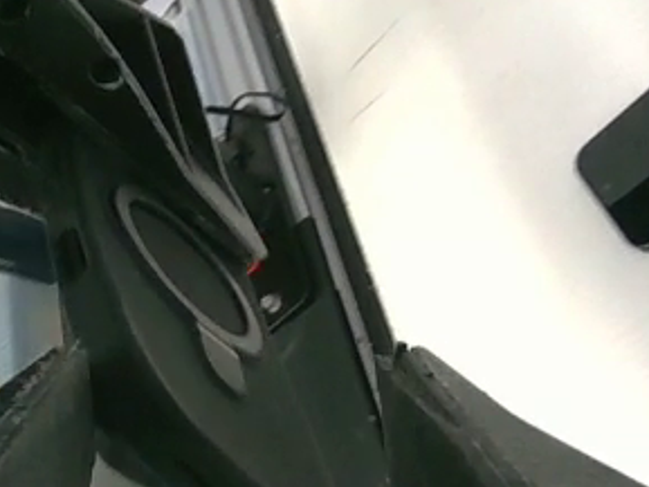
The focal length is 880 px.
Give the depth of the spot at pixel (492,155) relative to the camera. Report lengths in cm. About 51.7 cm
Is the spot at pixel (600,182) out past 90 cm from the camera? No
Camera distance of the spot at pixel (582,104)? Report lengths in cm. About 48.2 cm
